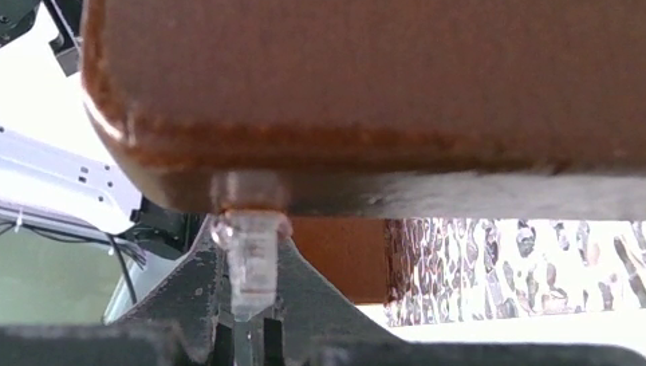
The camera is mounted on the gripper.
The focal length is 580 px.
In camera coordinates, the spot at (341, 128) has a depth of 8.0 cm.
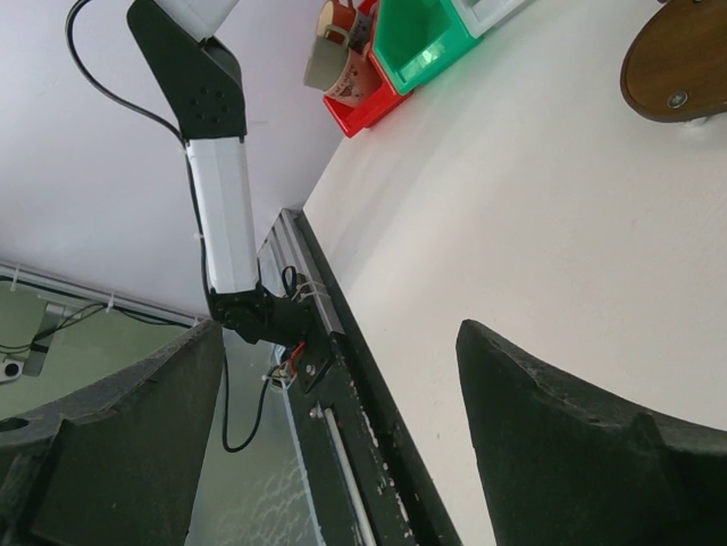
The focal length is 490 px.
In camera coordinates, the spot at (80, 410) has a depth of 7.8 cm.
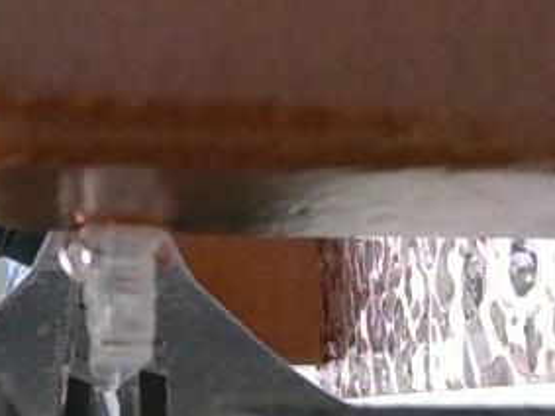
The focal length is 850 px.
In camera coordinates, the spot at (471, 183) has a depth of 8.3 cm.
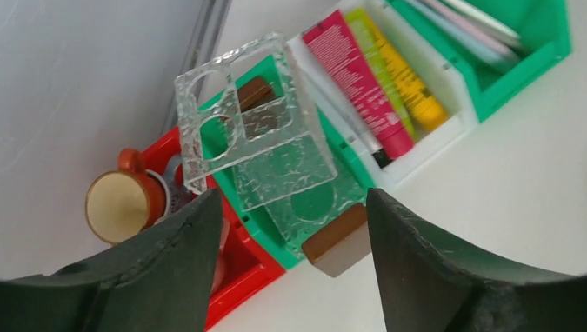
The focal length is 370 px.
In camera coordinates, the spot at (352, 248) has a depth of 29.8 cm.
